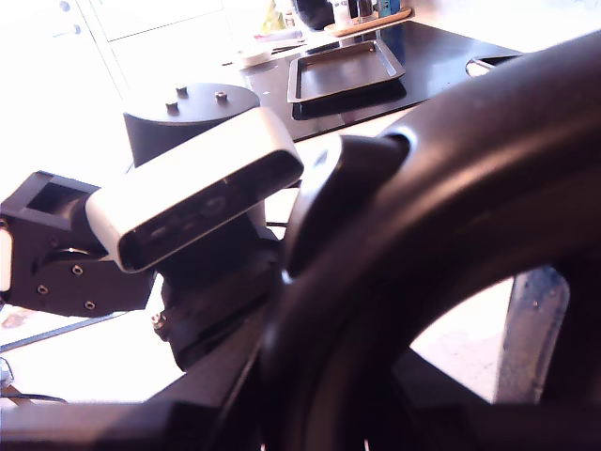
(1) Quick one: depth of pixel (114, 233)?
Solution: The distance between the camera and pixel (114, 233) comes out to 14.9 cm.
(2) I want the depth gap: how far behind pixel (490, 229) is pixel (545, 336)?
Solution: Along the optical axis, pixel (545, 336) is offset behind pixel (490, 229) by 2.6 cm.
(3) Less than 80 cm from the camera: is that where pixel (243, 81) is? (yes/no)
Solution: No
